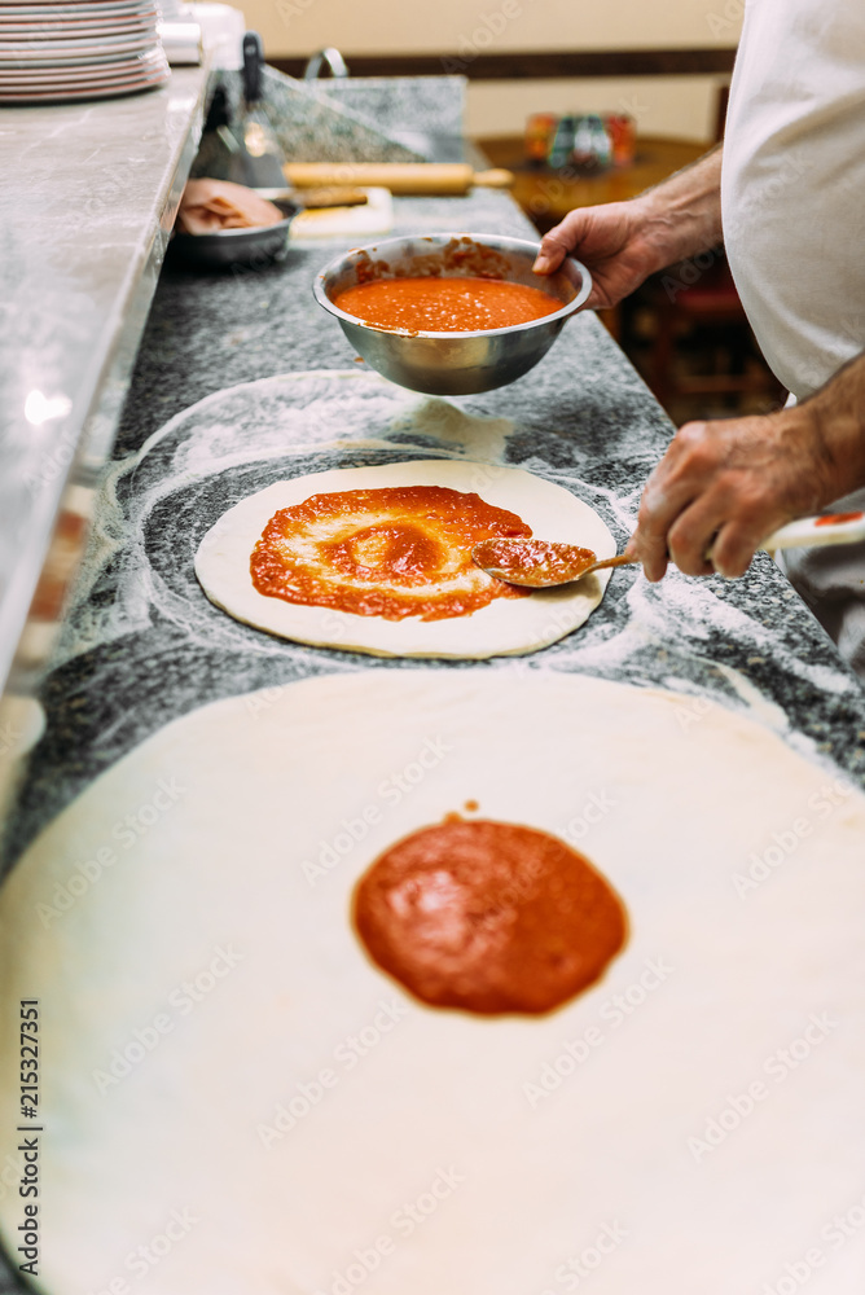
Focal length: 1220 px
Question: What's the distance to the stainless steel bowl at x=452, y=347 from the camera position? (Unit: centimetres) Leave out the unit.
Answer: 97.1

Question: Who's farther from the camera here, the wooden rolling pin or the raw pizza dough at x=413, y=633?
Answer: wooden rolling pin

Question: Is the tomato sauce at x=385, y=553 nearer than 64 cm to the camera or not?
Answer: no

Question: Distance of the point at x=285, y=925 from the lens? (Unit: centimetres) Leave out the unit.
Answer: 65.9

Question: What's the depth of the point at x=740, y=1048 in this frame? (Unit: centimetres) Leave out the unit.
Answer: 61.5

Question: What depth would a depth sensor at the camera report for the point at x=306, y=609? (Unit: centimetres) Leave out the unit.
Answer: 84.0

Question: Please tell me the depth of the point at x=583, y=632 as seen from the camera. (Unit: centimetres) Leave out the unit.
Answer: 82.9

Question: distance from the tomato sauce at x=385, y=553 to the stainless steel bowl at x=452, y=347? (Unit: centimetres) Leave out the unit.
Answer: 19.3

